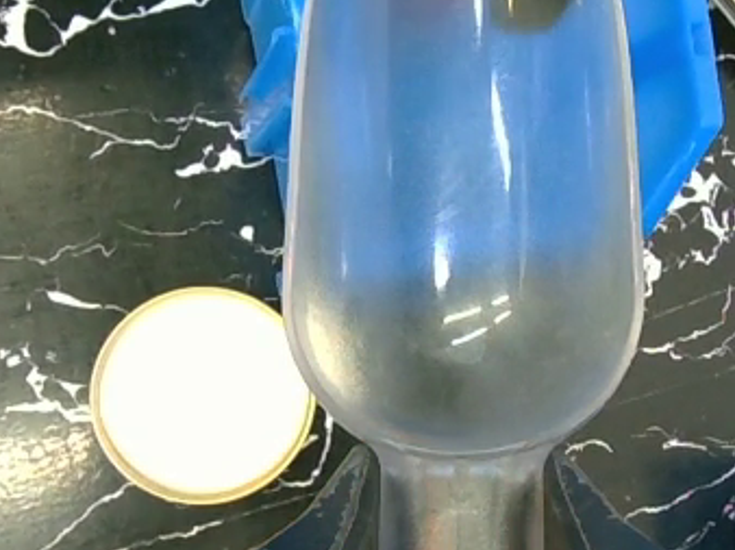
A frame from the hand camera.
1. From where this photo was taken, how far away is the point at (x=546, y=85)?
142 millimeters
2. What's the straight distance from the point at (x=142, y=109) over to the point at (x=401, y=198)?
241 millimeters
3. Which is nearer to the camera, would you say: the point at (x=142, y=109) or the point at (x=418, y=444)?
the point at (x=418, y=444)
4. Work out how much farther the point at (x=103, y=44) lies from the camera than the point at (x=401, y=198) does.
214 millimeters
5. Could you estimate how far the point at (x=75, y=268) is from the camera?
345 millimeters
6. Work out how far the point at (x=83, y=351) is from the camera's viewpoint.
343 millimeters
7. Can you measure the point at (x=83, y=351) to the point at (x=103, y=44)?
119 millimeters
